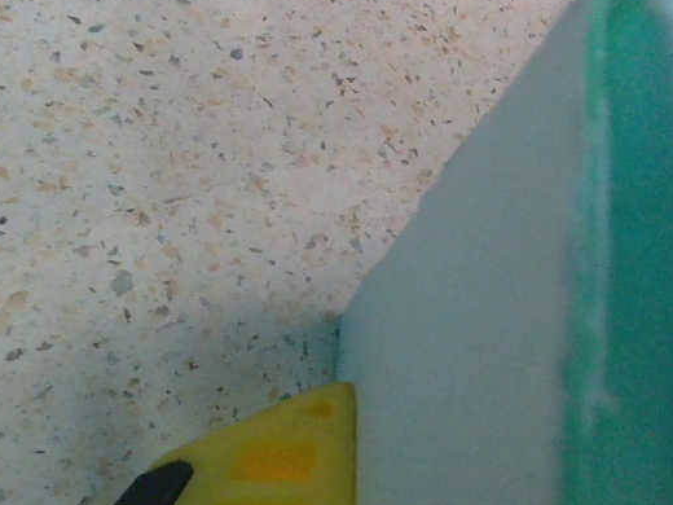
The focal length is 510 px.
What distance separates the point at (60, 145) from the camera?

108 mm.

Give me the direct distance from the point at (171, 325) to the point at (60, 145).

45 mm.

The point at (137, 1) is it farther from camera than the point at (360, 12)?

Nope.

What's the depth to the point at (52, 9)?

113 mm.

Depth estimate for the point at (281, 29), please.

133 mm.

